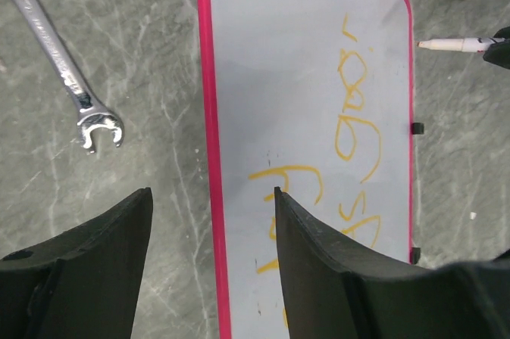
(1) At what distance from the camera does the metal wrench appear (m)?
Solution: 0.326 m
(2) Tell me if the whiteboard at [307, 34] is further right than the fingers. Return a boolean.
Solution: True
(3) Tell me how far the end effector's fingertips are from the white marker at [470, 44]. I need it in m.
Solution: 0.226 m
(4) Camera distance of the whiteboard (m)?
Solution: 0.244 m
